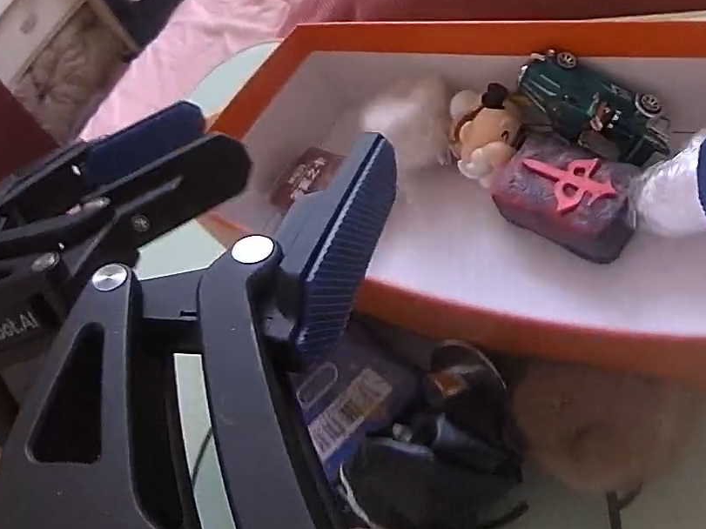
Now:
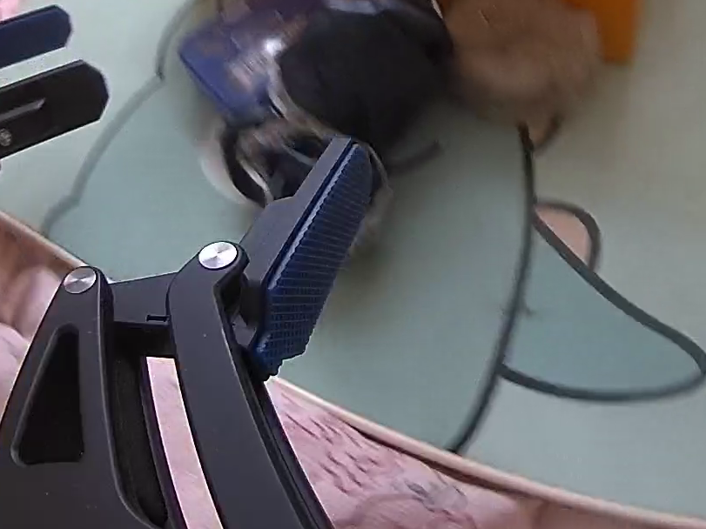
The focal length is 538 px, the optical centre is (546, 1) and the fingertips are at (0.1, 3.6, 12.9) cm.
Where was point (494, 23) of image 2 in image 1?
[566, 410]
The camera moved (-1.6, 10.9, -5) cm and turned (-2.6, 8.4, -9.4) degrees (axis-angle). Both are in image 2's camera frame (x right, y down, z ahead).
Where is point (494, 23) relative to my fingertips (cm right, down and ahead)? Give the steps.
Same point in image 1: (566, 410)
Lens distortion: too large to triangulate
Depth by eye ~ 18.1 cm
Right of the camera = (x - centre x) * depth / focal length = (494 - 546) * 18.1 / 538 = -1.7 cm
Down from the camera = (y - centre y) * depth / focal length = (23 - 1) * 18.1 / 538 = 0.7 cm
From the fingertips = (right, down, depth) - fingertips = (-1.7, 0.7, 18.1) - (0.1, 3.6, 12.9) = (-1.8, -2.9, 5.2) cm
Is that point where the fingertips would close? no
